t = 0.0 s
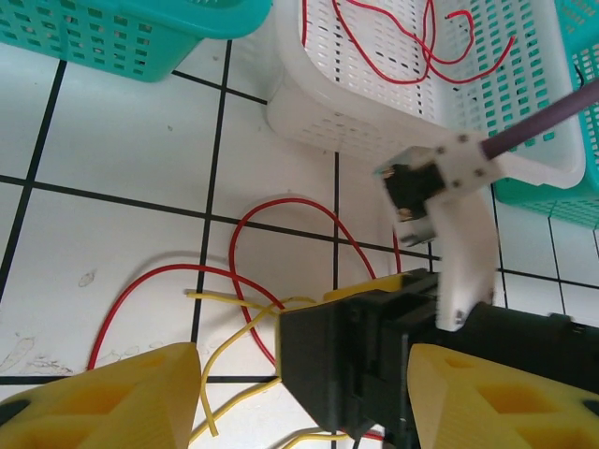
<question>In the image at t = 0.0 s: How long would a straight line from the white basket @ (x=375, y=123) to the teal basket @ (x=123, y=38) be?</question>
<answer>About 13.5 cm.</answer>
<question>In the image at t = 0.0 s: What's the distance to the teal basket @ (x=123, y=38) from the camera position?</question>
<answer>About 18.6 cm.</answer>
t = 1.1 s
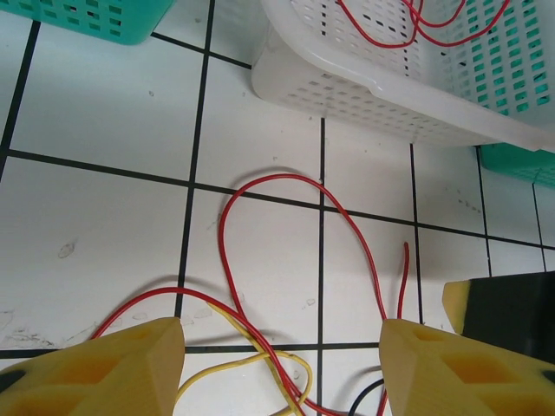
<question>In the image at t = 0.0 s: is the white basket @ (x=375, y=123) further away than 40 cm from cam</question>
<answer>No.</answer>
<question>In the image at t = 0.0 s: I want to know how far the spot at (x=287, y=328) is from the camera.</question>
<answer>About 17.8 cm.</answer>
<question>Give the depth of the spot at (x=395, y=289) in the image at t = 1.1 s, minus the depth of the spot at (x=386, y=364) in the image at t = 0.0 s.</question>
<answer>14.3 cm.</answer>
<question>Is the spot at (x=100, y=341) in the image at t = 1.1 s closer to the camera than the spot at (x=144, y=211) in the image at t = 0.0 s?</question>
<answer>Yes.</answer>
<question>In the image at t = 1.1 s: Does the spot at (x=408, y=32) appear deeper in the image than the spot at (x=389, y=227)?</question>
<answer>Yes.</answer>
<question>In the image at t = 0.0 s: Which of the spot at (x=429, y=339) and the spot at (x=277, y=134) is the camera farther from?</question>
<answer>The spot at (x=277, y=134).</answer>
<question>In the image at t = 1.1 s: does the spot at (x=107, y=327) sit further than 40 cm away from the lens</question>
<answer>No.</answer>
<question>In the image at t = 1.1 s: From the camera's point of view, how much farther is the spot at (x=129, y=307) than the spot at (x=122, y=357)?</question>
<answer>About 12.0 cm.</answer>
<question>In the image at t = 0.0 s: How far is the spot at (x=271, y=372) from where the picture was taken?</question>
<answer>About 23.7 cm.</answer>
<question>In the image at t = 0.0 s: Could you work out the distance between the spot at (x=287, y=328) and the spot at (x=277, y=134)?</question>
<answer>About 15.8 cm.</answer>
